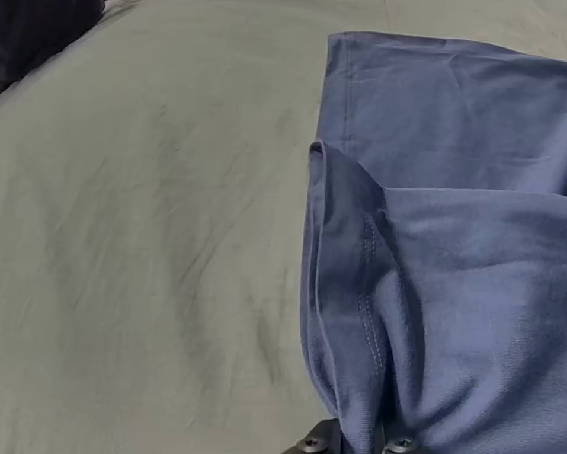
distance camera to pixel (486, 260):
12.8 centimeters
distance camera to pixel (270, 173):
19.7 centimeters
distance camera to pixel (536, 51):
27.2 centimeters
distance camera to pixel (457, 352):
11.3 centimeters
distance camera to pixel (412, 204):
15.3 centimeters
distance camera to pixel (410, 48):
25.2 centimeters
